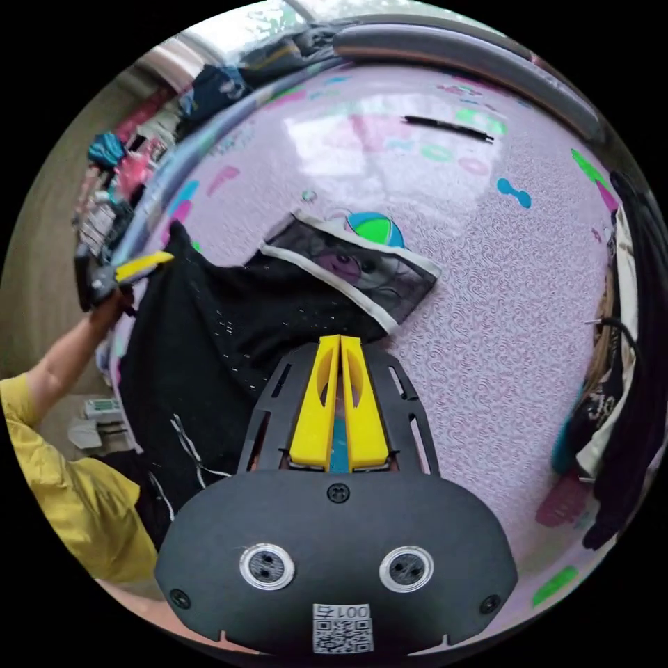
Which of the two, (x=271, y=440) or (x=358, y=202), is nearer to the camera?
(x=271, y=440)

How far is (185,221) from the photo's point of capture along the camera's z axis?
1.008ft

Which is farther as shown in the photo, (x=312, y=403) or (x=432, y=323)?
(x=432, y=323)

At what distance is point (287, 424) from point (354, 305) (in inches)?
5.22

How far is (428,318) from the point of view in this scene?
6.29 inches

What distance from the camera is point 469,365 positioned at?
0.476 feet

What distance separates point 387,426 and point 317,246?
7.34 inches

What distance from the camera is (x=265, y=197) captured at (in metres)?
0.232

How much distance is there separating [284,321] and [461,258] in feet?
0.603

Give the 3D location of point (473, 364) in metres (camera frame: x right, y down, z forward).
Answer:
(0.123, 0.021, 0.144)

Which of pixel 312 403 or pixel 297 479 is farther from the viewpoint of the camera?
pixel 312 403

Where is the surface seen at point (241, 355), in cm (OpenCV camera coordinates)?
(-9.7, 1.6, 19.7)

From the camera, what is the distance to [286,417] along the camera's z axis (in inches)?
2.75

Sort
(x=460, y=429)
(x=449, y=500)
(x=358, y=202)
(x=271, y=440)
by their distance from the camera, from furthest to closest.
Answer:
(x=358, y=202), (x=460, y=429), (x=271, y=440), (x=449, y=500)

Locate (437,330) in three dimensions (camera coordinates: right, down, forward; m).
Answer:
(0.092, -0.008, 0.157)

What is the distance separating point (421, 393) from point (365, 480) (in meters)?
0.129

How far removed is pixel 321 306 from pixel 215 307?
138 mm

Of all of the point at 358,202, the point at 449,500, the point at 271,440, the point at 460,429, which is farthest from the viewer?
the point at 358,202

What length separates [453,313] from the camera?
15.4 centimetres

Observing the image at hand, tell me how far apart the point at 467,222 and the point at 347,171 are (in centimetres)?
15.8

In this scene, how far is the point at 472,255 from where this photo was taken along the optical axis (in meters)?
0.150

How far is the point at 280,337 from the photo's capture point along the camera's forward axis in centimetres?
18.9

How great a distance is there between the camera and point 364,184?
7.40 inches
